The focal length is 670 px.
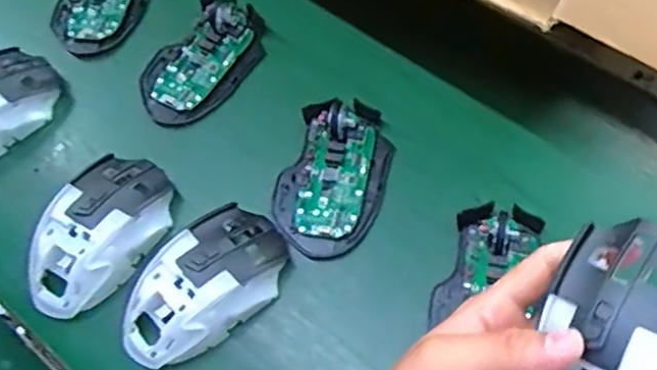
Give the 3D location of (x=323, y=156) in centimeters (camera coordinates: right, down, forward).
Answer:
(-0.3, -2.0, 47.3)

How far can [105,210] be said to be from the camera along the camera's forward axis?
457 millimetres

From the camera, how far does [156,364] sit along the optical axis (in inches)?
17.02

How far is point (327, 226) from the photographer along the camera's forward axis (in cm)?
45.2

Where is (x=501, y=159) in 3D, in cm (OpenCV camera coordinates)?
(11.6, -1.7, 43.8)

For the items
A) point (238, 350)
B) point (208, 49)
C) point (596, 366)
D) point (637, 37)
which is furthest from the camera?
point (208, 49)

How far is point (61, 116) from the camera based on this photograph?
1.808 ft

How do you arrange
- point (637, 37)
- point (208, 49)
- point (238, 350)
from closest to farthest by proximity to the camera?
point (637, 37) → point (238, 350) → point (208, 49)

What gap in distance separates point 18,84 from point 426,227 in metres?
0.33

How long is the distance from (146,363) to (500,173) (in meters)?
0.26

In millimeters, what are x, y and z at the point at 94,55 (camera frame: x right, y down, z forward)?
(-187, -105, 561)

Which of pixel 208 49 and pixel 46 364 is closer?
pixel 46 364

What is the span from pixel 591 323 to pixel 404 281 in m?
0.18

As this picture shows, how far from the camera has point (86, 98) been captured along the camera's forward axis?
550mm

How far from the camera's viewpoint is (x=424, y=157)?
461mm

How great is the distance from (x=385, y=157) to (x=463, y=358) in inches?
8.94

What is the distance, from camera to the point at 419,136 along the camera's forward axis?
46.7 centimetres

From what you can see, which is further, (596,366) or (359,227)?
(359,227)

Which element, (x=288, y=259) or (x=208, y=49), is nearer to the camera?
(x=288, y=259)

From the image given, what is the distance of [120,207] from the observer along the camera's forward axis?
46.0 cm

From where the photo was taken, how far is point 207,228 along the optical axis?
17.41 inches

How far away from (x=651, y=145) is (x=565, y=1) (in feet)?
0.56

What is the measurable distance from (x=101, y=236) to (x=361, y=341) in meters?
0.18
